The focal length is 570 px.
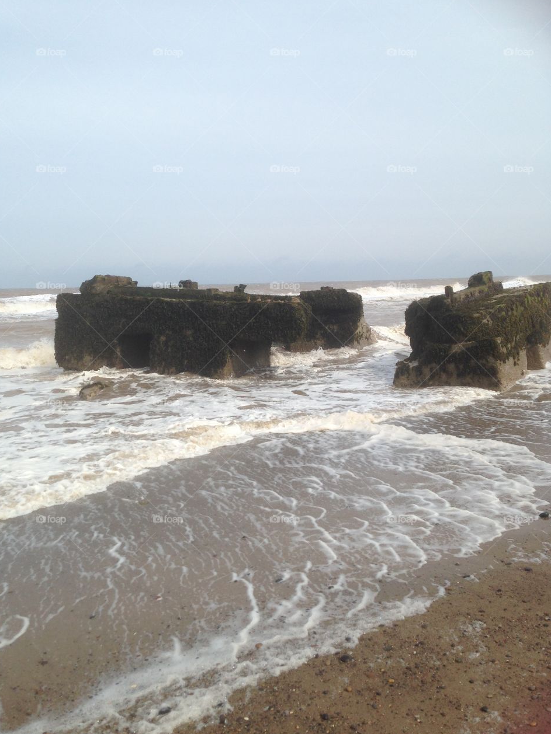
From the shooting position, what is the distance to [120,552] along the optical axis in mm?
3973

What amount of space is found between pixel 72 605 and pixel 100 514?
1.31 meters

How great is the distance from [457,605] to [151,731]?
69.1 inches

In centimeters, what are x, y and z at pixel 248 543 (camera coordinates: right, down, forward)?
(-20, 127, 407)

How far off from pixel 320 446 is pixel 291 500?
1598 millimetres

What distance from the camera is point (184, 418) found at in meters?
7.56

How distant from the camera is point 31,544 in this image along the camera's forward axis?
4.13 meters

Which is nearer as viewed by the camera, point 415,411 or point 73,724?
point 73,724

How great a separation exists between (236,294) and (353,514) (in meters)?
7.33

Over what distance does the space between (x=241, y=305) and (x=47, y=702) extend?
869 cm

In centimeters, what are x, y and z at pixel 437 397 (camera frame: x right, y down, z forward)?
(245, 46, 861)

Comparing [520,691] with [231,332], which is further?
[231,332]

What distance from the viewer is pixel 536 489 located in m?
4.89

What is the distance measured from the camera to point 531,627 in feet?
9.73

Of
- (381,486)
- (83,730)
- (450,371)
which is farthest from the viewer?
(450,371)

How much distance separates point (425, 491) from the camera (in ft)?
16.1

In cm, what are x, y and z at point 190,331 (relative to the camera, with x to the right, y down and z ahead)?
(-165, -68, 1109)

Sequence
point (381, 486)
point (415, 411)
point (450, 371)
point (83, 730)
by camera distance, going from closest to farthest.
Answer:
1. point (83, 730)
2. point (381, 486)
3. point (415, 411)
4. point (450, 371)

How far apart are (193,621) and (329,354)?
11.5 m

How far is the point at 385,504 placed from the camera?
4.66 meters

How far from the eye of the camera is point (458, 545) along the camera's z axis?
3.93 metres

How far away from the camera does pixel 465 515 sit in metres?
4.40
